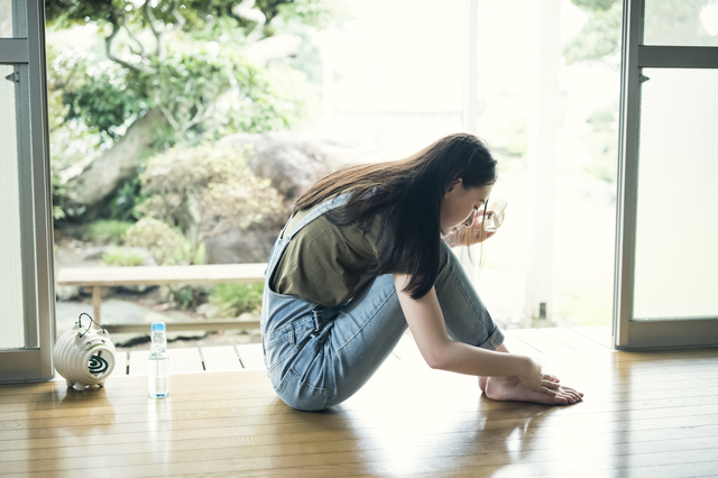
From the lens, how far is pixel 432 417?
78.5 inches

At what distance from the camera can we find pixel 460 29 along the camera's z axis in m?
5.78

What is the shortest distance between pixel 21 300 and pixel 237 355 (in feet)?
2.64

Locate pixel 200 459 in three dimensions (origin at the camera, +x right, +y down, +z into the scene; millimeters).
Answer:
(-385, 535, 1697)

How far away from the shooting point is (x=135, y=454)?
5.70 feet

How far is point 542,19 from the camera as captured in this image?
3955mm

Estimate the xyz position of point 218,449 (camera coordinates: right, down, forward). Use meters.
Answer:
(-0.35, 0.53, 1.76)

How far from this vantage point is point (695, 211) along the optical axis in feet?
9.09

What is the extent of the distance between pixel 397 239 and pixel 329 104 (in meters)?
4.49

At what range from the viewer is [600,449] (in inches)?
69.7

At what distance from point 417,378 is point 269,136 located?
3.67 meters

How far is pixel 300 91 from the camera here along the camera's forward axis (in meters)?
5.91

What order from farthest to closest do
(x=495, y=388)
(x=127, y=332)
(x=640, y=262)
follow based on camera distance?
(x=127, y=332)
(x=640, y=262)
(x=495, y=388)

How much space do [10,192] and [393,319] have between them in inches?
55.0

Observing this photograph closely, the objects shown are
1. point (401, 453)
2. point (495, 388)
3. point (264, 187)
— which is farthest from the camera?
point (264, 187)

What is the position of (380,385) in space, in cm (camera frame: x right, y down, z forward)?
(7, 48, 230)

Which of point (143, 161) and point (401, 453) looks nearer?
point (401, 453)

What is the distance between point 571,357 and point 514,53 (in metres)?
3.42

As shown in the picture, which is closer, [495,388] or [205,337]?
[495,388]

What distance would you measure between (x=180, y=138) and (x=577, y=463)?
4.72m

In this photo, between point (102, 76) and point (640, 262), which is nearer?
point (640, 262)

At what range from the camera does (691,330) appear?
2787 millimetres

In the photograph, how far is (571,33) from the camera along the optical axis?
5.79 m
